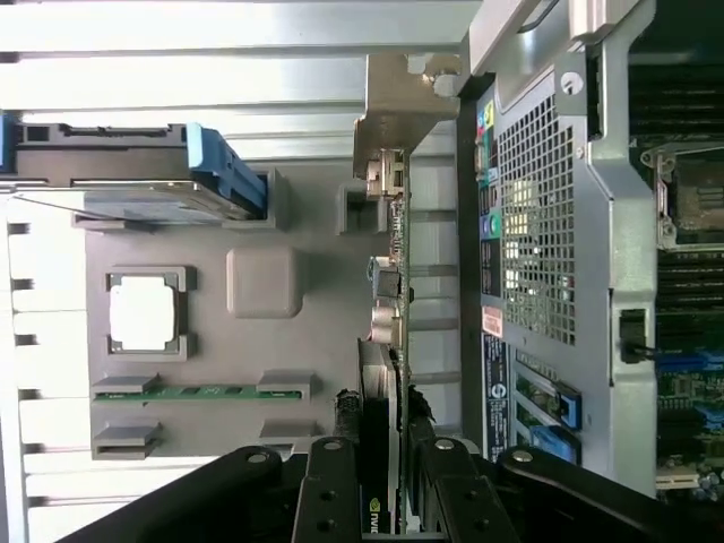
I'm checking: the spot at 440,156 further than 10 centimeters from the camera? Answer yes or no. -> yes
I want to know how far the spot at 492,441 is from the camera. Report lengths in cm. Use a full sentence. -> The depth of the spot at 492,441 is 31.5 centimeters.
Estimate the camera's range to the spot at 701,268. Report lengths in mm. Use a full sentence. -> From the lens, the spot at 701,268 is about 311 millimeters away.
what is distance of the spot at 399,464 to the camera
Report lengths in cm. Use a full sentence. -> Looking through the camera, the spot at 399,464 is about 13.2 centimeters away.
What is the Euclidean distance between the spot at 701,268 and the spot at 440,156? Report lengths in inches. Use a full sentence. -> The spot at 440,156 lies at a distance from the spot at 701,268 of about 7.9 inches.
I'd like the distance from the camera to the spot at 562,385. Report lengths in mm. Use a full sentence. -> The distance from the camera to the spot at 562,385 is 196 millimeters.
